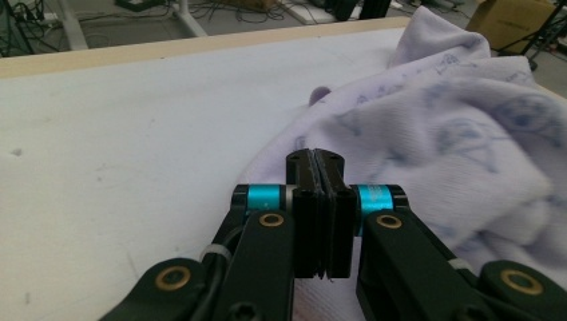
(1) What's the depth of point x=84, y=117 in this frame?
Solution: 8.5 inches
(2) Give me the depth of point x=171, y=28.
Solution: 66.5 inches
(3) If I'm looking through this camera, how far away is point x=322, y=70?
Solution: 12.7 inches
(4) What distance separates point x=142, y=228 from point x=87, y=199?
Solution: 1.5 inches
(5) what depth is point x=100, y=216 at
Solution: 6.5 inches
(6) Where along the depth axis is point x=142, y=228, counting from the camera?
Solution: 6.5 inches
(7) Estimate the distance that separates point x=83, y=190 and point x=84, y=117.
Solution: 2.8 inches
